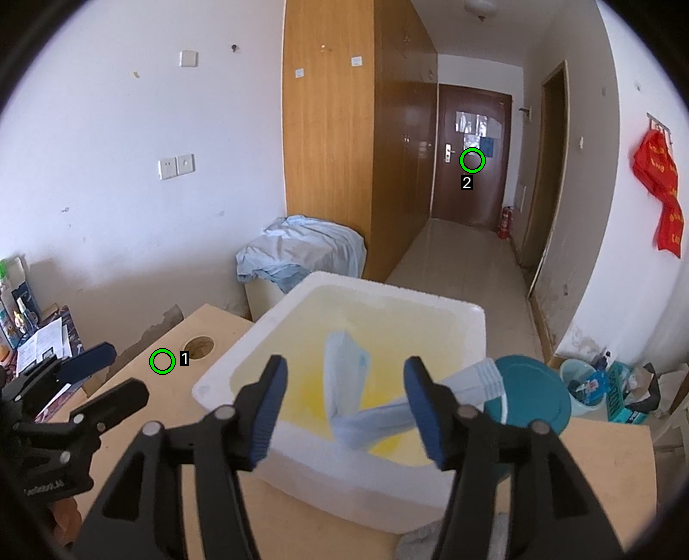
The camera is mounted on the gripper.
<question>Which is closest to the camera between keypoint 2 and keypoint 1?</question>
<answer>keypoint 1</answer>
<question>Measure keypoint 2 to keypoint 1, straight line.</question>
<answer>about 3.91 meters</answer>
